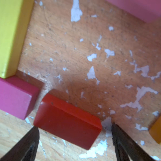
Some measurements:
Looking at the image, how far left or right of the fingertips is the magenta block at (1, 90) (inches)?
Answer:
left 3 inches
